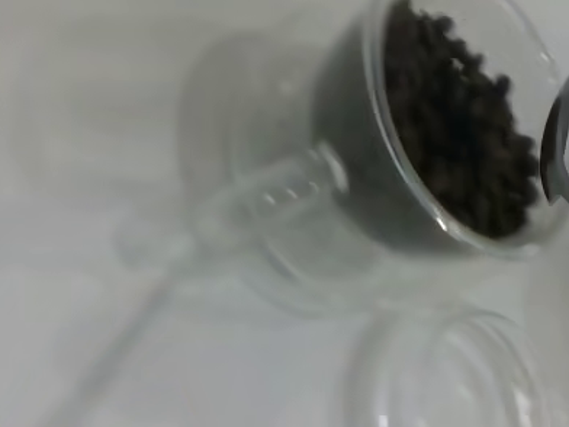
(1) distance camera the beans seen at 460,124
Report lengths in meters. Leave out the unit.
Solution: 0.266
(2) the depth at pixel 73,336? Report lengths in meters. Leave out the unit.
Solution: 0.249
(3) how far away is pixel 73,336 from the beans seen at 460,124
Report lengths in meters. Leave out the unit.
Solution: 0.127
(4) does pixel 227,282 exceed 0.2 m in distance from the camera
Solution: Yes.
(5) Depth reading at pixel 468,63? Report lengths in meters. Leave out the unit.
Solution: 0.278
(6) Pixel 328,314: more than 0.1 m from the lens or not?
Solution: Yes.
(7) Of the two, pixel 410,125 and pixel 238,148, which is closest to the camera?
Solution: pixel 410,125
